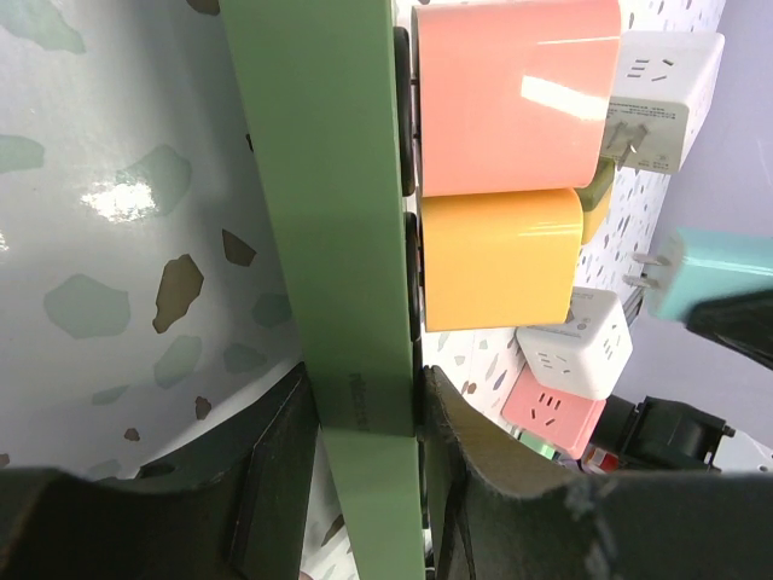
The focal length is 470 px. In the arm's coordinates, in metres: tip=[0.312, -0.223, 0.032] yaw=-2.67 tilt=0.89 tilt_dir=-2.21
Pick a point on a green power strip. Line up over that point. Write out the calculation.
Green power strip: at (312, 59)
Where the gripper would land: (368, 371)
Error right in the picture ≈ -0.026 m
Error up in the picture ≈ 0.088 m
Picture right, in the arm's axes = (cos(yaw), sin(yaw)) = (cos(-2.67), sin(-2.67)) = (-0.891, -0.454)
Picture up, in the arm's axes = (-sin(yaw), cos(yaw)) = (0.454, -0.891)
Move = error right · picture right + error up · picture up = -0.026 · (-0.891, -0.454) + 0.088 · (0.454, -0.891) = (0.063, -0.067) m
New position = tip + move = (0.312, -0.223) + (0.063, -0.067) = (0.375, -0.290) m
Distance to move = √(0.063² + (-0.067)²) = 0.092 m
Lined up to begin with (within 0.02 m)? 0.092 ≥ 0.02, so no
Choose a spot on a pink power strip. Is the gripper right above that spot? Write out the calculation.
Pink power strip: at (562, 417)
Where the gripper would land: (368, 371)
Error right in the picture ≈ 0.201 m
Error up in the picture ≈ -0.155 m
Picture right, in the arm's axes = (cos(yaw), sin(yaw)) = (cos(-2.67), sin(-2.67)) = (-0.891, -0.454)
Picture up, in the arm's axes = (-sin(yaw), cos(yaw)) = (0.454, -0.891)
Move = error right · picture right + error up · picture up = 0.201 · (-0.891, -0.454) + (-0.155) · (0.454, -0.891) = (-0.249, 0.047) m
New position = tip + move = (0.312, -0.223) + (-0.249, 0.047) = (0.063, -0.176) m
Distance to move = √((-0.249)² + 0.047²) = 0.253 m
Lined up (within 0.02 m)? 0.253 ≥ 0.02, so no
